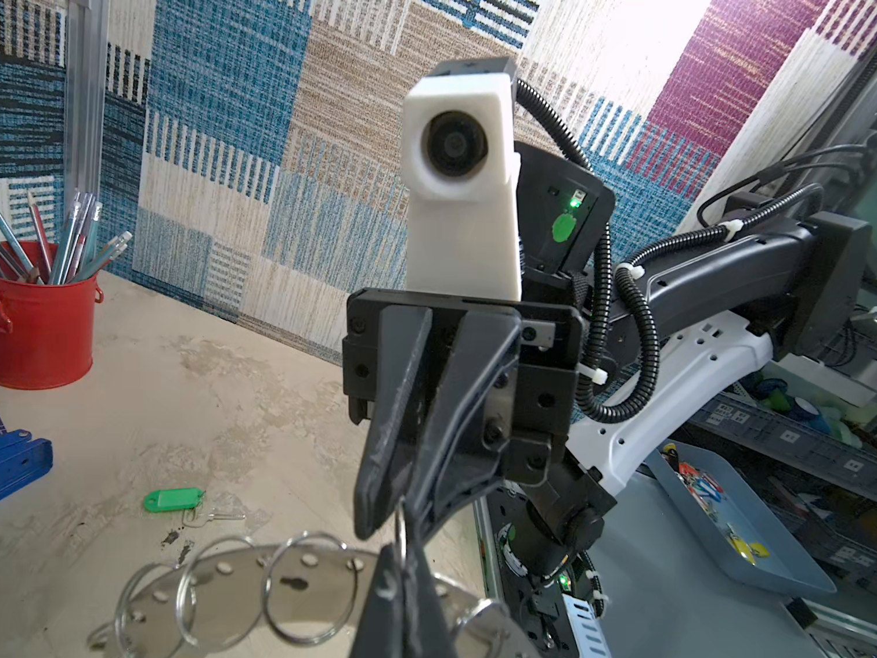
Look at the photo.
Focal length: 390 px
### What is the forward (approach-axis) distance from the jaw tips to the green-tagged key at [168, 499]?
The along-axis distance from the fingertips to the green-tagged key at [168, 499] works out to 19.9 centimetres.

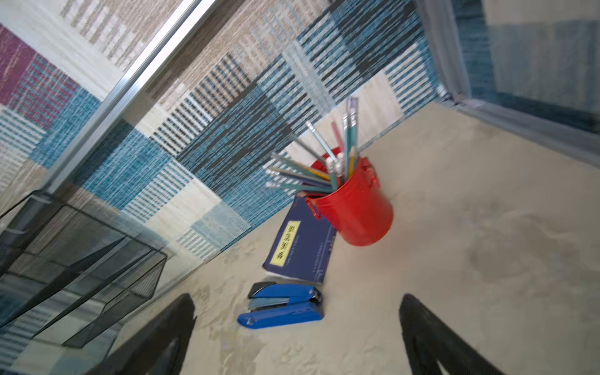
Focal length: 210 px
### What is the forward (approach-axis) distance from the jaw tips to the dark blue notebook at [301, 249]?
The along-axis distance from the fingertips to the dark blue notebook at [301, 249] works out to 23.4 centimetres.

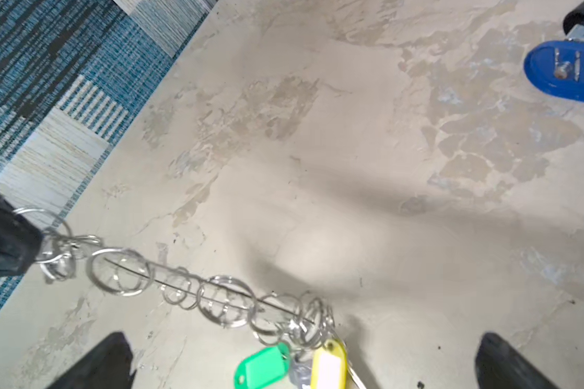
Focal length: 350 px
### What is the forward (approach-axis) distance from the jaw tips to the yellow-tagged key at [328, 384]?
The along-axis distance from the fingertips to the yellow-tagged key at [328, 384] works out to 6.1 centimetres.

